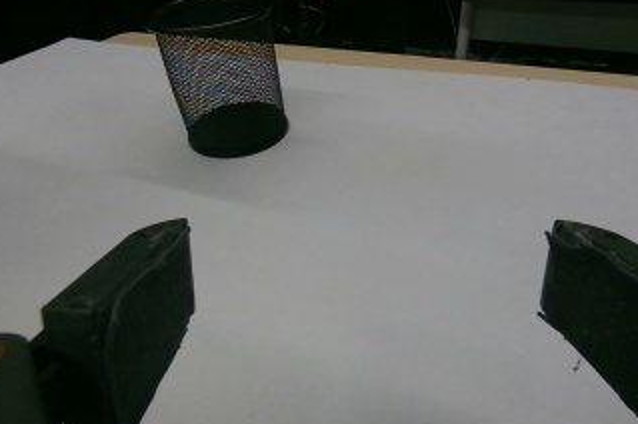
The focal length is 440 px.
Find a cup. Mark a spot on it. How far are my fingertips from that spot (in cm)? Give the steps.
Where the fingertips would meet: pixel (363, 238), depth ~ 11.2 cm
Cup: pixel (213, 29), depth ~ 26.9 cm
Forward = object depth - fingertip depth = 26.9 - 11.2 = 15.7 cm
Right of the fingertips ~ -8.1 cm
Down from the fingertips ~ -12.1 cm
Distance = sqrt(forward**2 + right**2 + down**2) = sqrt(15.7**2 + (-8.1)**2 + (-12.1)**2) = 21.4 cm
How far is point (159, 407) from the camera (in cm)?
18.3
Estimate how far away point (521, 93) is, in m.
0.38
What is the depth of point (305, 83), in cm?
42.8
